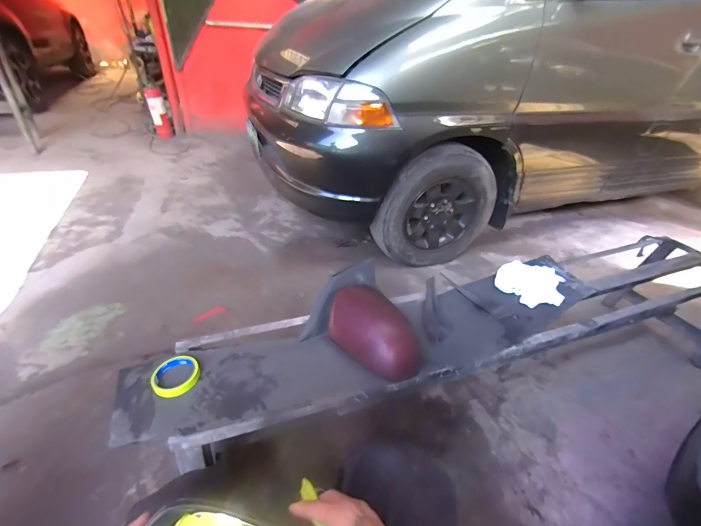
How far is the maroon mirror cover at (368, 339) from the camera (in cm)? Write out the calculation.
Edge pixels: (334, 297), (418, 371)
Actual span ≈ 25.7 cm
Apparent span = √((418 − 334)² + (371 − 297)²) = 112 px
Focal length ≈ 340 px
Distance = focal length × actual span ÷ apparent span = 340 × 25.7 ÷ 112 = 78.0 cm
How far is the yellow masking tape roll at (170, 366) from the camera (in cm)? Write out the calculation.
Edge pixels: (150, 376), (199, 376)
Actual span ≈ 10.4 cm
Apparent span = 199 − 150 = 49 px
Distance = focal length × actual span ÷ apparent span = 340 × 10.4 ÷ 49 = 72.2 cm
